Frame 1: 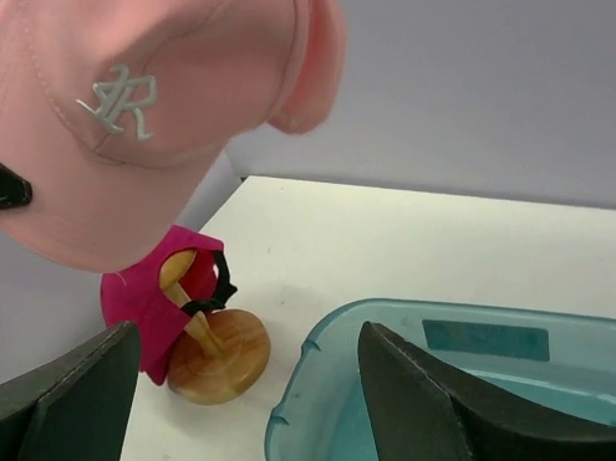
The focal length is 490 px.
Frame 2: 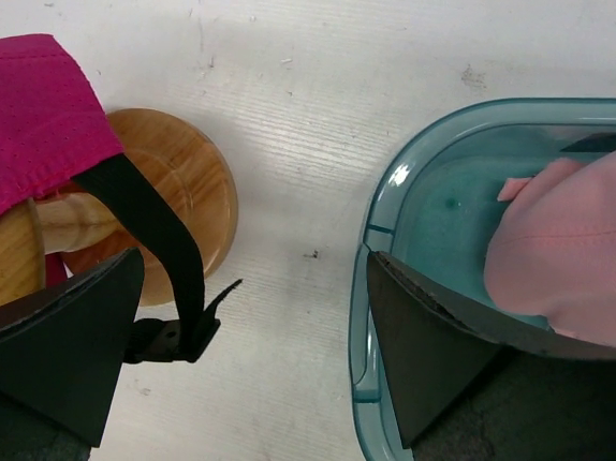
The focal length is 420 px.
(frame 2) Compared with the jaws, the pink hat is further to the right in the image.
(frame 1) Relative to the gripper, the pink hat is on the left.
